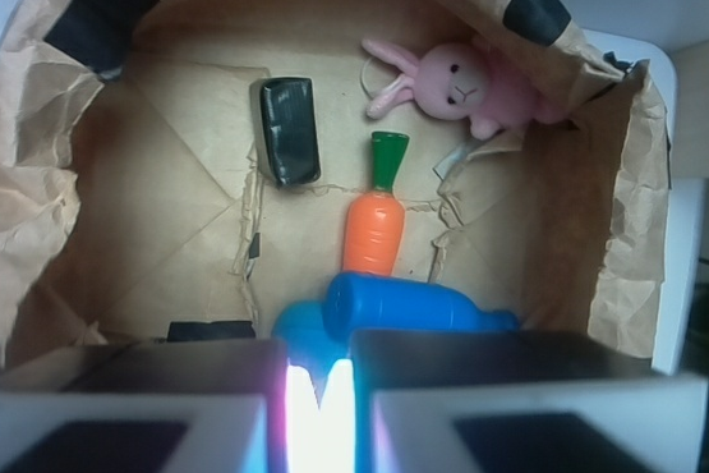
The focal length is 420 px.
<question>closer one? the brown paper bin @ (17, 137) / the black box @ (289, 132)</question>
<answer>the brown paper bin</answer>
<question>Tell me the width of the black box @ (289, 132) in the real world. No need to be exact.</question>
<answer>about 3 centimetres</answer>
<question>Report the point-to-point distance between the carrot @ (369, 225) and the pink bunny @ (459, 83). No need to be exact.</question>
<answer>about 9 centimetres</answer>
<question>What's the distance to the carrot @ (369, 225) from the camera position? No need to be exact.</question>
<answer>about 22 centimetres</answer>
